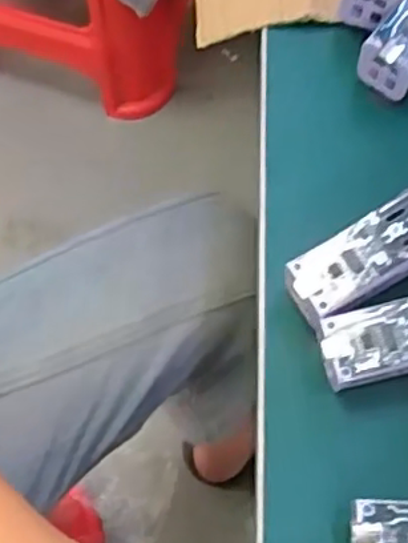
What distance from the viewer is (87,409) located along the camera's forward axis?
507 mm

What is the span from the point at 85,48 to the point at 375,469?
3.096 ft

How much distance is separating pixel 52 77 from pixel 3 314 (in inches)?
30.34

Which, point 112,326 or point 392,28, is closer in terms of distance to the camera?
point 392,28

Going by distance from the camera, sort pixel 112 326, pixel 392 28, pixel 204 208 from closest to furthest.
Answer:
pixel 392 28, pixel 112 326, pixel 204 208

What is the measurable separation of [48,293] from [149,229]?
0.287 feet

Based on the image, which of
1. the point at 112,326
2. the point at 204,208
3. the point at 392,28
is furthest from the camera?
the point at 204,208

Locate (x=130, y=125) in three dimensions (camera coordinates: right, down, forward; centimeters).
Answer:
(-11.7, -23.2, 122.2)

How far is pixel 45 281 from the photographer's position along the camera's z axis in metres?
0.535

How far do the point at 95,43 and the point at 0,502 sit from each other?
0.937 metres

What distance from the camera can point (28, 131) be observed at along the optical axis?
120.8 cm

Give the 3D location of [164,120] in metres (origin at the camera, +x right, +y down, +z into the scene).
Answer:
(-0.064, -0.240, 1.224)

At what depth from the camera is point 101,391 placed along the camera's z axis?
51.1cm

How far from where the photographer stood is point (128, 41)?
3.681ft

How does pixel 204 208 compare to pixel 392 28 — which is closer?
pixel 392 28

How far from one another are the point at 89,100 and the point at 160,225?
716 mm

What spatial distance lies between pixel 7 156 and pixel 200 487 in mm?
576

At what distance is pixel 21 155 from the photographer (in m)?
1.201

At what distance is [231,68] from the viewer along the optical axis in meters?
1.269

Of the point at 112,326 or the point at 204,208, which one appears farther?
the point at 204,208

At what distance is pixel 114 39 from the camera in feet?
3.649

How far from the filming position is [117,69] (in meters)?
1.169

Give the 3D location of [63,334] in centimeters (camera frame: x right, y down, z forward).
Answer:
(-9.4, 4.1, 51.5)
